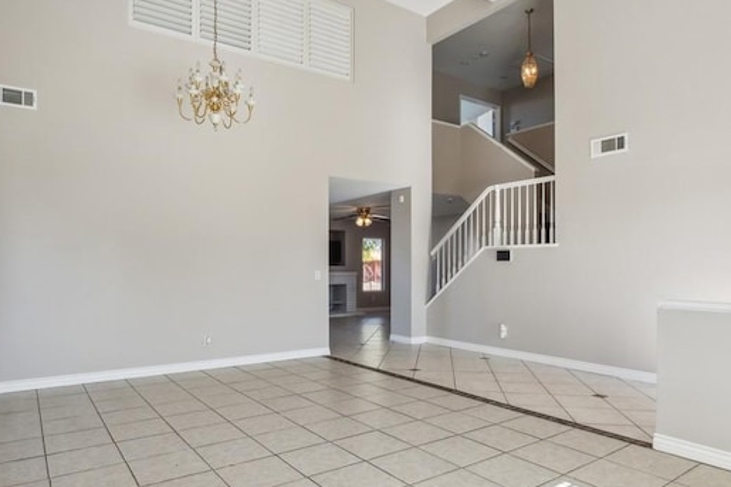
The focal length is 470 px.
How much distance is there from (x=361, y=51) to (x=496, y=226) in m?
3.12

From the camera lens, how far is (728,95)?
4495 millimetres

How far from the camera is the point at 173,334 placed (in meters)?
5.15

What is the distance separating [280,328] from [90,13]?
4.03 metres

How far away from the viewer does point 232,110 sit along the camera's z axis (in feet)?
18.0

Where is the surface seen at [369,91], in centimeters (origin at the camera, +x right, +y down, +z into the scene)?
(5, -218, 685)

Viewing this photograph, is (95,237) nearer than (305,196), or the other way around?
(95,237)

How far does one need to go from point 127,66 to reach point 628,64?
5.39 m

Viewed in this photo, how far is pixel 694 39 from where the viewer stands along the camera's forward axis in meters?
4.75

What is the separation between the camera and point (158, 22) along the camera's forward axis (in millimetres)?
5221

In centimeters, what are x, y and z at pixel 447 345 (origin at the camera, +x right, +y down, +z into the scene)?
(123, 154, 697)

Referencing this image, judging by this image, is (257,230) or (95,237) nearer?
(95,237)

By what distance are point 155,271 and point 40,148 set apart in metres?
1.61

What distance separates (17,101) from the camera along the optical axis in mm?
4426

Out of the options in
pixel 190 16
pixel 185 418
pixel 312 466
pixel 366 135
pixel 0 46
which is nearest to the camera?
pixel 312 466

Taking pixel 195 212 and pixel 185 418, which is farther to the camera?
pixel 195 212

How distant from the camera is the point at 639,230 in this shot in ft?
16.6

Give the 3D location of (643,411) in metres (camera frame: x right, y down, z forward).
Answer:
(2.34, 1.42, 3.95)

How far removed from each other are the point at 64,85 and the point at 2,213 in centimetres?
141

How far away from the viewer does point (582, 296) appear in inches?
216

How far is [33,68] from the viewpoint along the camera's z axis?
14.8 ft

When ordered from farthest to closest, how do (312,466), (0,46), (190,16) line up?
(190,16) → (0,46) → (312,466)

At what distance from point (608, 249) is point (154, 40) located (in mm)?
5539
